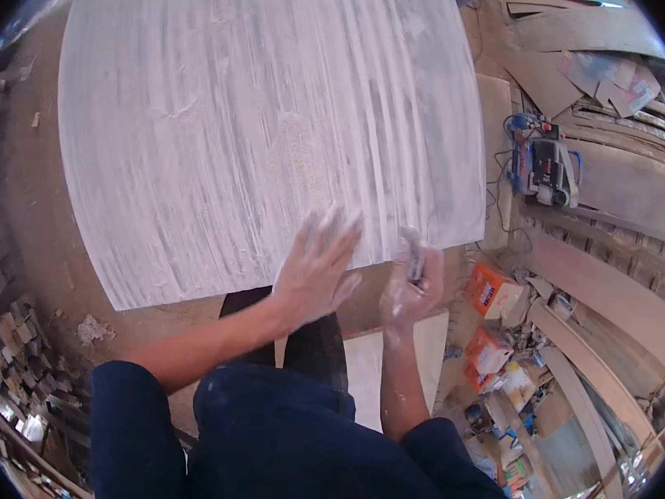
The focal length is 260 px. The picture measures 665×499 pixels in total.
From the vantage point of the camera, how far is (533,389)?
1280 mm

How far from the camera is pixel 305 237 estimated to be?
32.6cm

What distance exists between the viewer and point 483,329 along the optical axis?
1470 mm

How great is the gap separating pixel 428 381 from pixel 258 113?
1417 mm

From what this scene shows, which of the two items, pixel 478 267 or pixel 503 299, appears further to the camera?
pixel 478 267

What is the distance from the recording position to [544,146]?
824 mm

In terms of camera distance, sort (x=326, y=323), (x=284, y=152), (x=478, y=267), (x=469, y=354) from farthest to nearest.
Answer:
(x=469, y=354), (x=478, y=267), (x=326, y=323), (x=284, y=152)

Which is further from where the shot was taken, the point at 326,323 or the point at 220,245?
the point at 326,323

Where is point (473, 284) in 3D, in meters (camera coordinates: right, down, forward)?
(0.832, 0.206, 1.341)

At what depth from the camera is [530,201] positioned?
1129 mm

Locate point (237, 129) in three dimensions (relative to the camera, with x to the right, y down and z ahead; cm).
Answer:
(-12.2, -15.5, 28.9)

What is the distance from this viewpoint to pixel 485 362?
4.555ft

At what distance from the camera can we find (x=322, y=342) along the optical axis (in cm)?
56.7

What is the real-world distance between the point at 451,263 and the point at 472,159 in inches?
41.86

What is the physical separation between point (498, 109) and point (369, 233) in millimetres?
1221

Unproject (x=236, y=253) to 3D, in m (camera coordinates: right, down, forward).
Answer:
(-0.141, 0.005, 0.356)

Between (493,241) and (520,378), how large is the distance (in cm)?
117.7

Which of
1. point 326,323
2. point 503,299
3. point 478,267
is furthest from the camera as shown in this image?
point 478,267

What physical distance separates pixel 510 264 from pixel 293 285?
5.128 ft

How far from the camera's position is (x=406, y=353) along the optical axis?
33.1 centimetres

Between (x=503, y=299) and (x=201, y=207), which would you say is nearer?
(x=201, y=207)

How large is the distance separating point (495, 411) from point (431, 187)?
8.175ft

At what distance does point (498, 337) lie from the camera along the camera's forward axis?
152.6 cm
